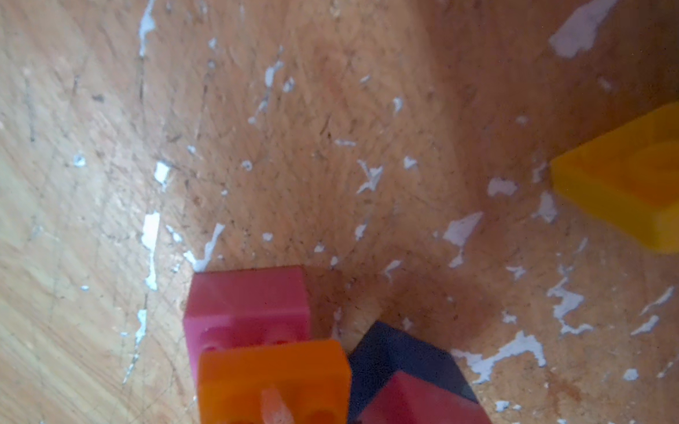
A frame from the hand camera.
1. The long orange lego brick at pixel (273, 408) vs the surface at (48, 368), which is nearer the lens? Answer in JSON.
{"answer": "long orange lego brick at pixel (273, 408)"}
2. please estimate depth for the pink brick at pixel (247, 301)
(in metres) A rough figure will do. Answer in JSON.
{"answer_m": 0.10}
3. Distance from the long orange lego brick at pixel (273, 408) to the surface at (224, 403) (metres)? A rough figure will do. Answer in JSON.
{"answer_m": 0.01}
4. Out of the surface at (484, 269) and the surface at (224, 403), which one is the farther away? Answer in JSON.
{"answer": "surface at (484, 269)"}
5. Estimate the distance between the camera and the surface at (289, 148). (in metres) A rough figure will do. Answer in JSON.
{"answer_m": 0.10}
6. How much extra distance from the camera does the surface at (325, 301) have compared with the surface at (223, 96) (metres)? A rough figure will do. Answer in JSON.
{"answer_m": 0.03}
7. The surface at (223, 96) from the pink brick at pixel (247, 301), distance (metres)? A rough figure will do. Answer in JSON.
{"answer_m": 0.05}
8. Tell me the distance from the viewpoint to the surface at (439, 120). (in metres) A rough figure will do. Answer in JSON.
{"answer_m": 0.10}
